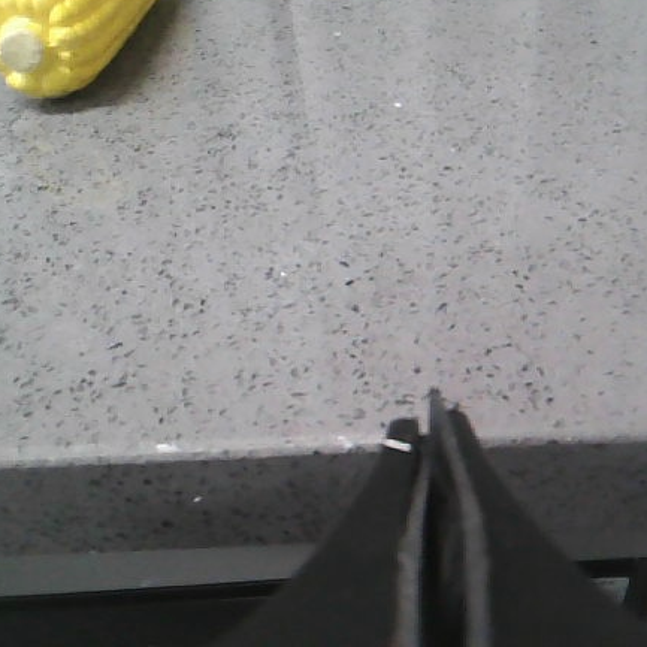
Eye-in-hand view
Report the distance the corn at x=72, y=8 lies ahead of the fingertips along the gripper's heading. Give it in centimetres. Estimated 19.4 cm.
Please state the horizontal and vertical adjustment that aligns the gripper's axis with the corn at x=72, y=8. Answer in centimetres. Shift 13.3 cm left and 6.6 cm up.
